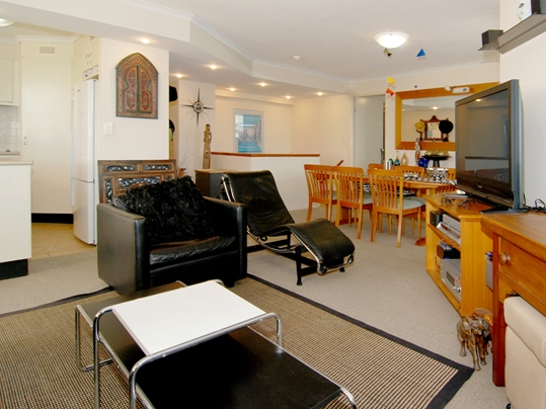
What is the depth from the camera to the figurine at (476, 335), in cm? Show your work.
Opposite edges: (478, 308), (478, 371)
True span across the view ≈ 33.3 cm
Span in pixels = 371 − 308 = 63 px
Focal length ≈ 320 px
Depth = focal length × true span / span in pixels = 320 × 33.3 / 63 = 169.1 cm
